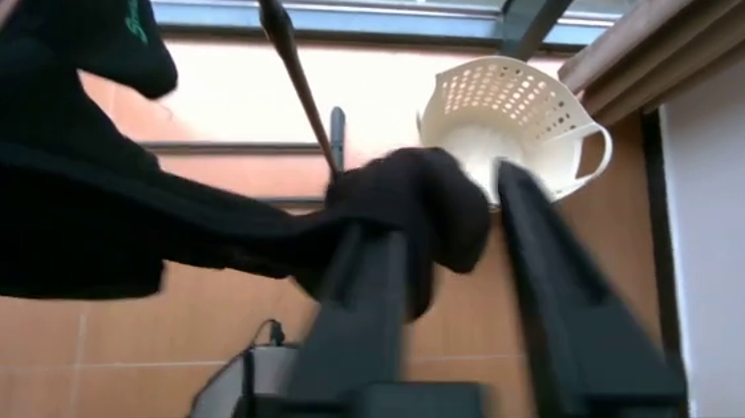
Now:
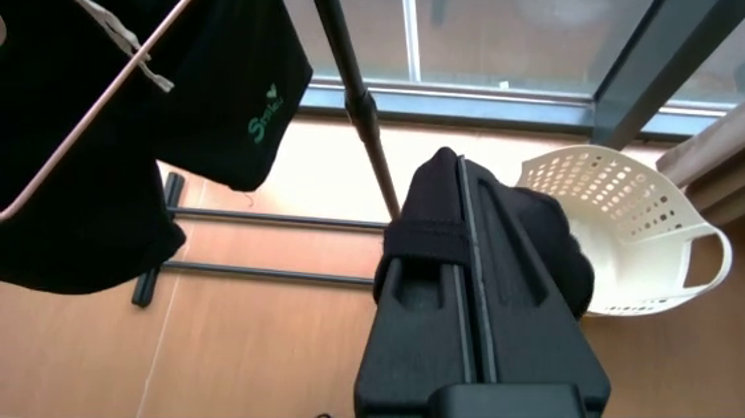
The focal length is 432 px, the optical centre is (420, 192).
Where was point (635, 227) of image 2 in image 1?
[539, 131]
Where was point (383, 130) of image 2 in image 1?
[301, 48]
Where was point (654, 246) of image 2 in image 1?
[553, 146]
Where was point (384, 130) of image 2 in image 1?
[303, 49]
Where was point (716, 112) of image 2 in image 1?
[607, 22]
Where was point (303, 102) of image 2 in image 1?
[208, 21]
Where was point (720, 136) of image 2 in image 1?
[607, 44]
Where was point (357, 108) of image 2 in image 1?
[273, 24]
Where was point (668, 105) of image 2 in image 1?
[567, 16]
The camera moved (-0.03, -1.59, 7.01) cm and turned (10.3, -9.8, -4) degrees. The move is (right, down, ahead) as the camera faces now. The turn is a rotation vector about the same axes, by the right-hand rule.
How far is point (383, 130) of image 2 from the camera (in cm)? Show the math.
In image 1: (301, 48)
Lens distortion: small
Without the rotation = (301, 48) rotated by (-10.3, 9.8, 4) degrees = (388, 128)
Disparity in x = 388 - 383 = 5 px, too small to triangulate
Depth ≈ 139.4 cm
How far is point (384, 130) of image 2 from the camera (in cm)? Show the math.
In image 1: (303, 49)
Lens distortion: small
Without the rotation = (303, 49) rotated by (-10.3, 9.8, 4) degrees = (390, 129)
Disparity in x = 390 - 384 = 6 px, too small to triangulate
Depth ≈ 139.4 cm
